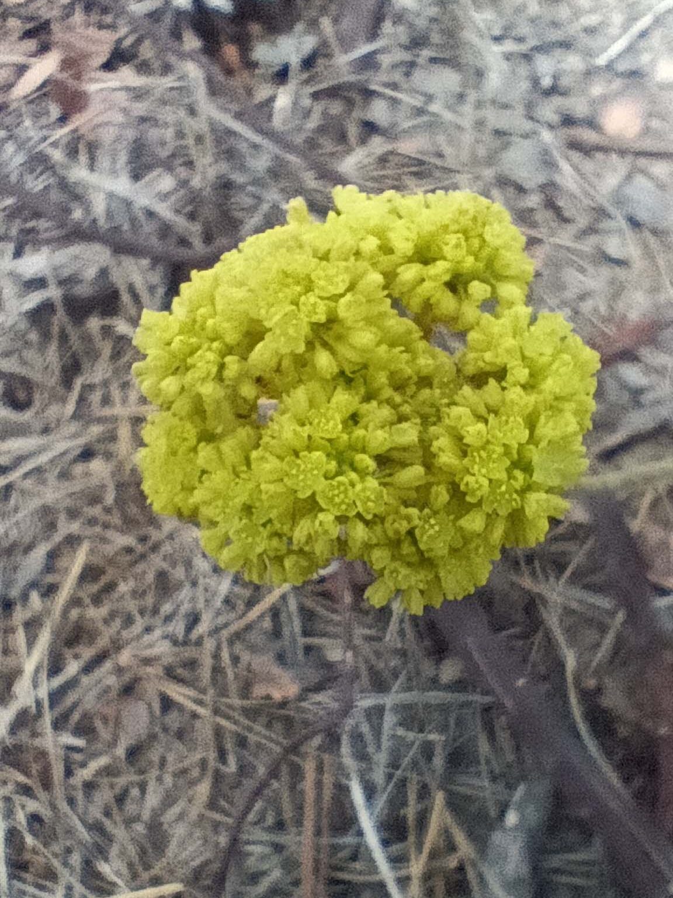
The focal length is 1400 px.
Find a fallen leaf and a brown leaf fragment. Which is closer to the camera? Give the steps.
Fallen leaf: at (83, 48), depth ≈ 32.2 cm
Brown leaf fragment: at (625, 338), depth ≈ 28.0 cm
Compare the depths: 28.0 < 32.2
Answer: brown leaf fragment
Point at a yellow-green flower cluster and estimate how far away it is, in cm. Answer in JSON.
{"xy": [364, 399], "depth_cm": 21.8}
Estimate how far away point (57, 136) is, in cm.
31.7
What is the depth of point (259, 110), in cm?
31.4
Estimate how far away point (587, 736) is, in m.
0.251
